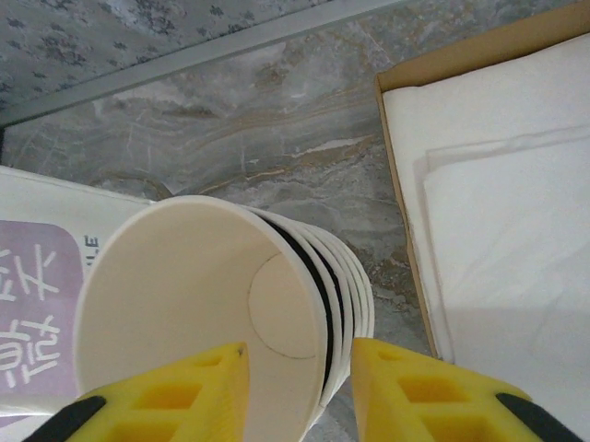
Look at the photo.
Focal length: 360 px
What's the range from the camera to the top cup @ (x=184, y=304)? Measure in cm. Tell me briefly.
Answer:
The distance between the lens and the top cup @ (x=184, y=304) is 17.2cm.
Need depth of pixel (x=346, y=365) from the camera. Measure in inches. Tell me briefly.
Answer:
From the lens, pixel (x=346, y=365) is about 5.7in away.
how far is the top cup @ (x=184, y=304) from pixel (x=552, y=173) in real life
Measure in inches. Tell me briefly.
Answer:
The top cup @ (x=184, y=304) lies at a distance from pixel (x=552, y=173) of about 9.3in.
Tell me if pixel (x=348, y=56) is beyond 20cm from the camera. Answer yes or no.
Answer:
yes
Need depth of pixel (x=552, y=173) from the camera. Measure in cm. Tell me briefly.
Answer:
From where the picture was taken, pixel (x=552, y=173) is about 23.0cm away.
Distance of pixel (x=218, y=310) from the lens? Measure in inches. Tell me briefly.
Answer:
The range from the camera to pixel (x=218, y=310) is 7.7in.
